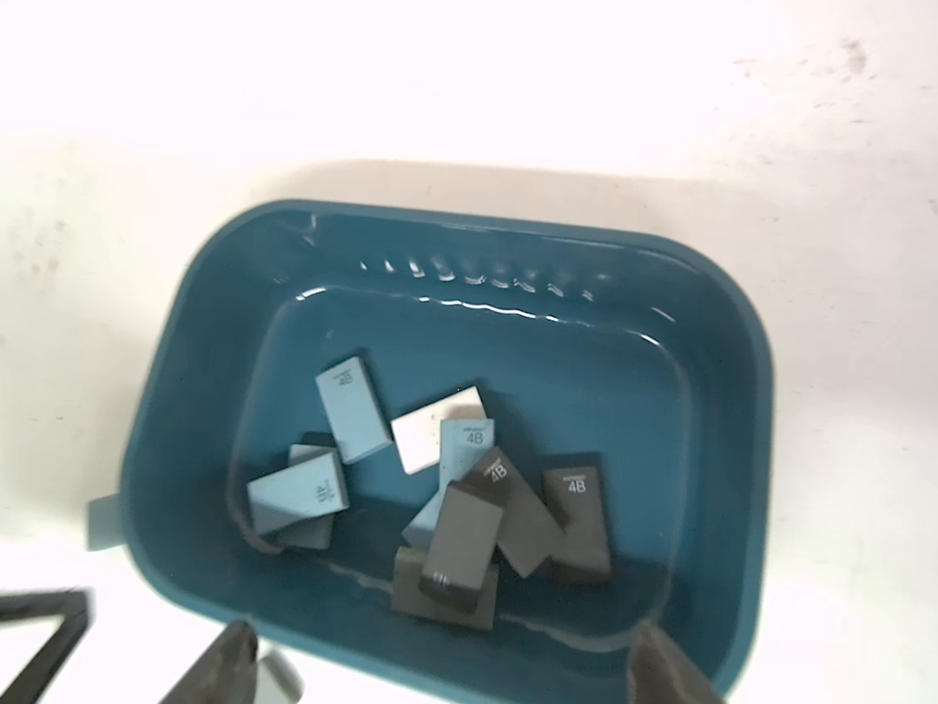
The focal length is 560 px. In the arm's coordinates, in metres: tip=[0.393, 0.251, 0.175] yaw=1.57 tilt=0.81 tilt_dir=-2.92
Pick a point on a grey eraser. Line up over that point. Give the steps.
Grey eraser: pixel (528, 536)
Going straight down, the gripper lands at: (516, 584)
Error right in the image ≈ 0.007 m
Error up in the image ≈ 0.019 m
Image right, in the arm's axes = (cos(yaw), sin(yaw)) = (cos(1.57), sin(1.57)) = (0.001, 1.000)
Image up, in the arm's axes = (-sin(yaw), cos(yaw)) = (-1.000, 0.001)
Move = error right × image right + error up × image up = 0.007 × (0.001, 1.000) + 0.019 × (-1.000, 0.001) = (-0.019, 0.007) m
Goal = tip + move = (0.393, 0.251) + (-0.019, 0.007) = (0.374, 0.258) m
Distance to move = √((-0.019)² + 0.007²) = 0.02025 m
Already lined up (within 0.02 m)? 0.02025 ≥ 0.02, so no
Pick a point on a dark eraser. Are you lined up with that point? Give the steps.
Dark eraser: pixel (571, 484)
Going straight down, the gripper lands at: (516, 584)
Error right in the image ≈ 0.026 m
Error up in the image ≈ 0.040 m
Image right, in the arm's axes = (cos(yaw), sin(yaw)) = (cos(1.57), sin(1.57)) = (0.001, 1.000)
Image up, in the arm's axes = (-sin(yaw), cos(yaw)) = (-1.000, 0.001)
Move = error right × image right + error up × image up = 0.026 × (0.001, 1.000) + 0.040 × (-1.000, 0.001) = (-0.040, 0.026) m
Goal = tip + move = (0.393, 0.251) + (-0.040, 0.026) = (0.353, 0.277) m
Distance to move = √((-0.040)² + 0.026²) = 0.048 m
Lined up (within 0.02 m)? 0.048 ≥ 0.02, so no
